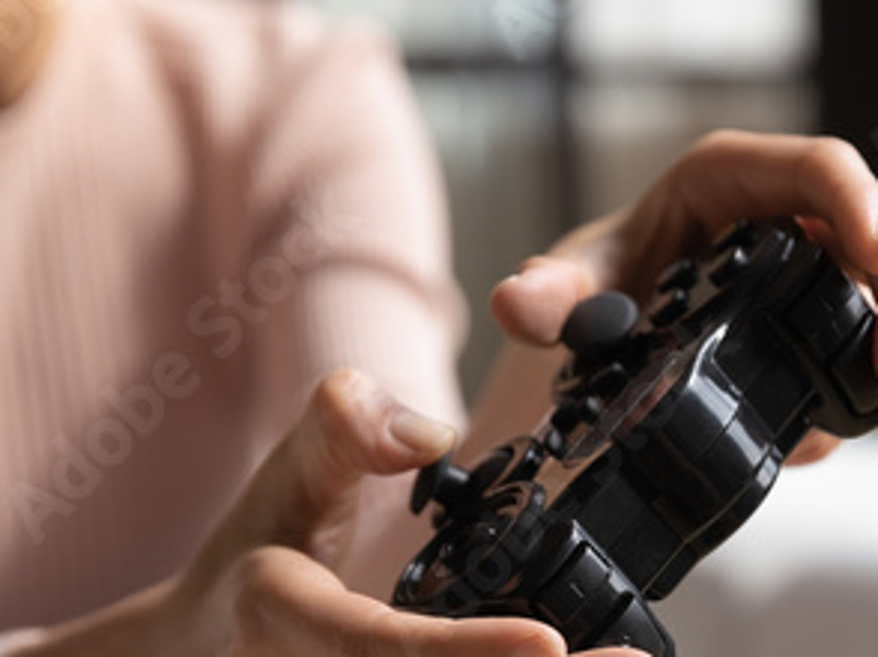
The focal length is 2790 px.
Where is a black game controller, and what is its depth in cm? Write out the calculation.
Location: (652, 440)
Edges: (431, 613), (843, 279)
Size in pixels = √((843 - 431)² + (613 - 279)²) = 530 px
True size ≈ 13.5 cm
Distance from the camera = focal length × true size / size in pixels = 2790 × 13.5 / 530 = 71.1 cm
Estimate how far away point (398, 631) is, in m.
0.674
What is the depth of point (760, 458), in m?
0.707
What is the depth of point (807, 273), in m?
0.731
